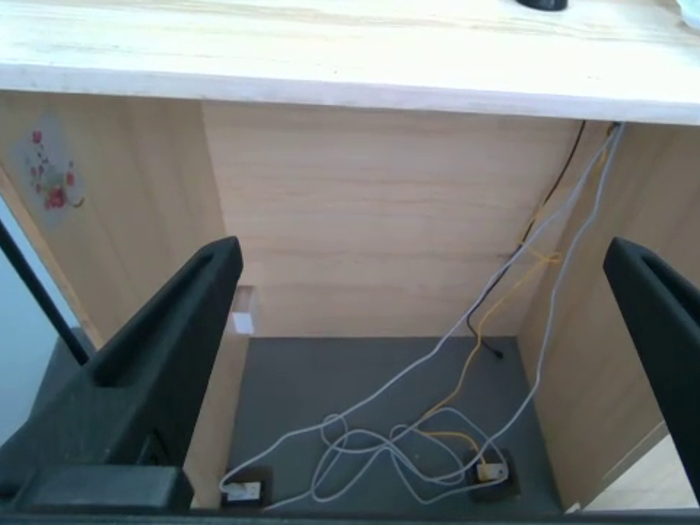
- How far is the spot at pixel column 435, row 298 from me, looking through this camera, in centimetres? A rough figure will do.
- The spot at pixel column 435, row 298 sits about 125 centimetres away.
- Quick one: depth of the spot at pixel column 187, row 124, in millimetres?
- 812 millimetres from the camera.
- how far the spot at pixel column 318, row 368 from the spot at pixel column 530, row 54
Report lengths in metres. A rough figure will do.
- Best guess: 1.09 metres.
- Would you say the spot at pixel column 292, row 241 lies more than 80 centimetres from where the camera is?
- Yes.
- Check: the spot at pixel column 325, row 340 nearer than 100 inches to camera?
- Yes.
